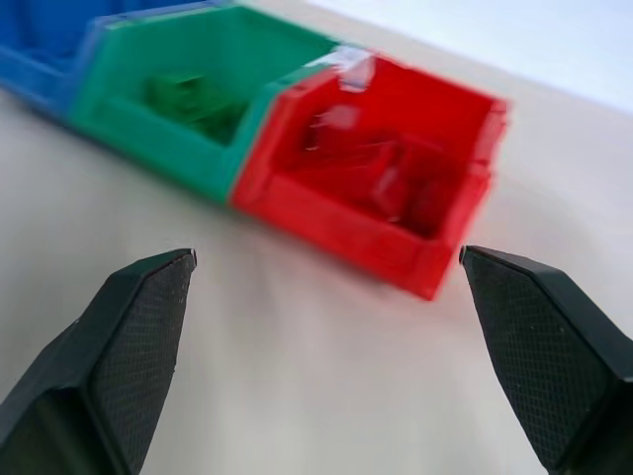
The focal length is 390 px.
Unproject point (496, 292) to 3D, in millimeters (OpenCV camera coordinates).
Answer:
(41, 12, 86)

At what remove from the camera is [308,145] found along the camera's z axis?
0.800 feet

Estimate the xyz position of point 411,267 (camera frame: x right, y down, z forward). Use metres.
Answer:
(0.053, 0.016, 0.205)

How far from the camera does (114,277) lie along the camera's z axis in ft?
0.24

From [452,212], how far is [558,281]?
0.426 ft

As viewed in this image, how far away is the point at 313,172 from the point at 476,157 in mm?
91

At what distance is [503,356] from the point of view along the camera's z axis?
82mm

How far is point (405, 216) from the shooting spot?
0.770 ft

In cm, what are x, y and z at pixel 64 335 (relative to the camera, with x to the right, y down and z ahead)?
(-3.9, 1.6, 6.1)

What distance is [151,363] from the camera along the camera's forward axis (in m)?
0.07

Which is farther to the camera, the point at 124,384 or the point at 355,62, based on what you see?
the point at 355,62

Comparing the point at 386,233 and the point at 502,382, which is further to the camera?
the point at 386,233

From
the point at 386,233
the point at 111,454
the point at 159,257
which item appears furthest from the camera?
the point at 386,233

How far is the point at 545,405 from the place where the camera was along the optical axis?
69mm

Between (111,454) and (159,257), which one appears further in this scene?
(159,257)

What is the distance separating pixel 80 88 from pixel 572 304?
268mm

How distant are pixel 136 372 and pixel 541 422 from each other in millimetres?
73

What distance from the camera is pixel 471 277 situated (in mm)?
100

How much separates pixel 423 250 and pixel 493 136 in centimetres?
9.7

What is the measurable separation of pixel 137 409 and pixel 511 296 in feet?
0.24

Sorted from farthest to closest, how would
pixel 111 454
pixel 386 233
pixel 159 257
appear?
pixel 386 233, pixel 159 257, pixel 111 454

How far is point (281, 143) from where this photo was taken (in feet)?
0.71

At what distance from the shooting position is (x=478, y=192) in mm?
199
